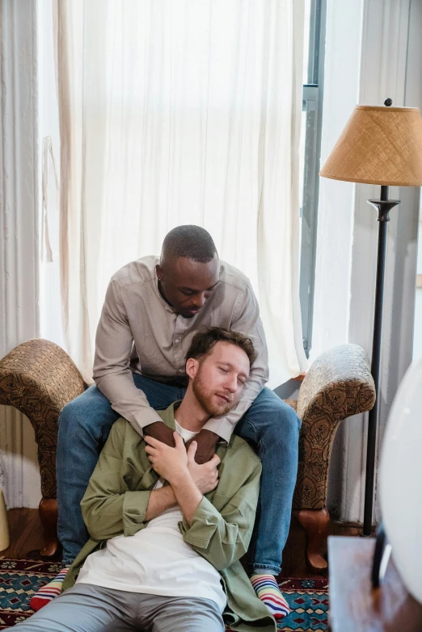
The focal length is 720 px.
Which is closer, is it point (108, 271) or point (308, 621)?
point (308, 621)

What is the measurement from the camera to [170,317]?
2422 millimetres

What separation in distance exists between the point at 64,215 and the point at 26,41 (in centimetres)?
67

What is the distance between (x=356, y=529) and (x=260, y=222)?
1285 mm

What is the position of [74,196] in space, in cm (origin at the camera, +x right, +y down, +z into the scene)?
(-54, -48, 287)

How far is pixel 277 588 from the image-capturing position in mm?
2186

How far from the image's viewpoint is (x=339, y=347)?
2748 millimetres

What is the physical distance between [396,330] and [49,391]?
1.34 meters

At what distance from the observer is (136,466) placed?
80.6 inches

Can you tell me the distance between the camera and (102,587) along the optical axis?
1757mm

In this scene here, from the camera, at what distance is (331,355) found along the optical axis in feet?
8.80

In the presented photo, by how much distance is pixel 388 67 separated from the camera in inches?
105

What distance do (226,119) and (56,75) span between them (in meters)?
0.68

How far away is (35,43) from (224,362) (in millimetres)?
1521

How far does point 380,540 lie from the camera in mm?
1016

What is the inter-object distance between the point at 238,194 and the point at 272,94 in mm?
402

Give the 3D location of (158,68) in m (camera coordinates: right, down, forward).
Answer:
(-0.20, -0.96, 2.78)

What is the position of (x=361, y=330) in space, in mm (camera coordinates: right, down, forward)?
(598, 58, 2852)

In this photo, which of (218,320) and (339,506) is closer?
(218,320)

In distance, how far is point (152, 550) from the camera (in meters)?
1.81
